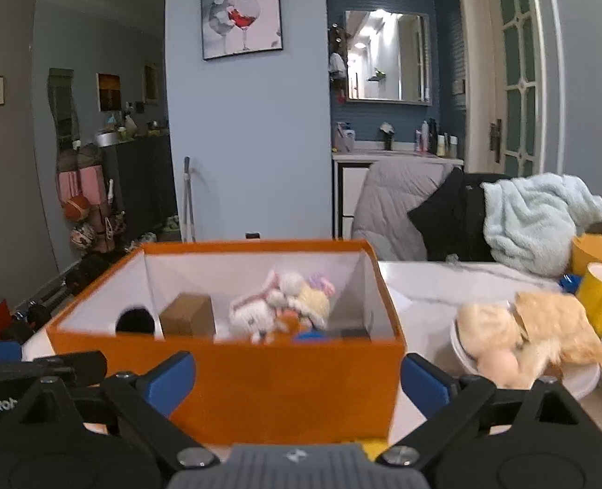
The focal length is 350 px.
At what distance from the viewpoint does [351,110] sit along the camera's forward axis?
7.416 ft

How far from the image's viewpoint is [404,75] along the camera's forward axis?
88.76 inches

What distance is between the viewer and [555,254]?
531mm

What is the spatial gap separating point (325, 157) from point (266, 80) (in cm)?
54.2

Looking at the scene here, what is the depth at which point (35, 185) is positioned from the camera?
200.5cm

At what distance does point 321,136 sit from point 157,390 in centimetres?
187.8

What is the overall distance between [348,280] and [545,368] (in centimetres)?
25.8

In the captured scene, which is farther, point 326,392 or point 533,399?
point 326,392

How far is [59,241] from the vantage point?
2283 mm

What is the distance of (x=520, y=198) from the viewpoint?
0.647m

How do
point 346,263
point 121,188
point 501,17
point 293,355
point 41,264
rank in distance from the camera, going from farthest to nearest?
1. point 121,188
2. point 41,264
3. point 501,17
4. point 346,263
5. point 293,355

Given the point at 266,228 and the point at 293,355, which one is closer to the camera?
the point at 293,355

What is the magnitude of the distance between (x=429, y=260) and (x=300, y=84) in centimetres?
128.1

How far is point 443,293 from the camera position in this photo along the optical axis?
522 mm

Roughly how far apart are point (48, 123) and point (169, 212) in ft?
5.598

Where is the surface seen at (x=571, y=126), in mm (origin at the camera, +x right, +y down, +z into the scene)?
(909, -425, 870)

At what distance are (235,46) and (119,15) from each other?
2183 millimetres

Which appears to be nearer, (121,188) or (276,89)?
(276,89)

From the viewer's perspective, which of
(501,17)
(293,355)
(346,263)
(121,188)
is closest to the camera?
(293,355)

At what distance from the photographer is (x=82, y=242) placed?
2.393 m

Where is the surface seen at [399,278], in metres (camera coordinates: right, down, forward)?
(0.169, 0.057, 0.580)

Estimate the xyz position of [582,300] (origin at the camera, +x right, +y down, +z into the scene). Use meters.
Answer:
(0.411, 0.072, 0.383)

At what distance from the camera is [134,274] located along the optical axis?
0.405 m
